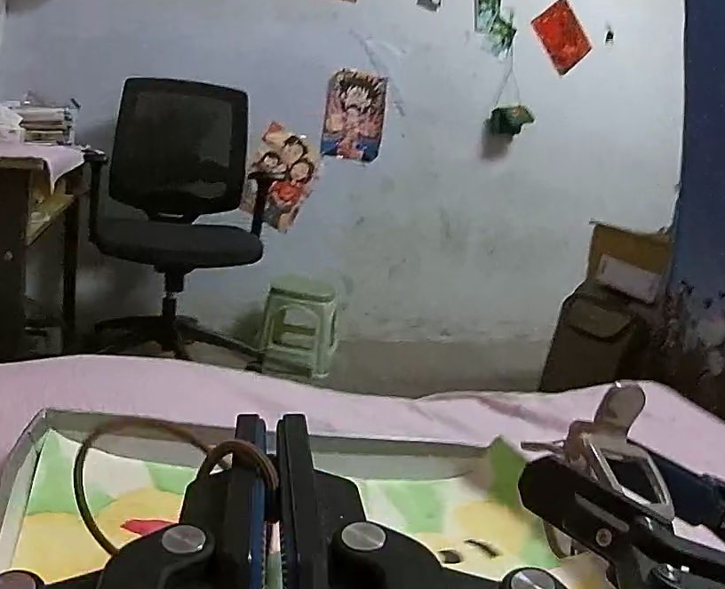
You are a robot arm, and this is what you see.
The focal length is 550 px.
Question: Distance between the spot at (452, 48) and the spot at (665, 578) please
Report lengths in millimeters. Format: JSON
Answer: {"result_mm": 2455}

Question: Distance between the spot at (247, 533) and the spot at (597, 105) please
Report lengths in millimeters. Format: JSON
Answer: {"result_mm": 3054}

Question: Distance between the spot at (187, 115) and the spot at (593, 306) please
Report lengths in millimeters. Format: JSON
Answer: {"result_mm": 1459}

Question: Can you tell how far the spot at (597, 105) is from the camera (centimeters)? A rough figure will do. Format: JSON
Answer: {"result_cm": 264}

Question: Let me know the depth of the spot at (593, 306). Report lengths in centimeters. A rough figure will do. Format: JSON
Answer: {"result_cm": 159}

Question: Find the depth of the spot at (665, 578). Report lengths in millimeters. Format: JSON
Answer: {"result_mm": 98}

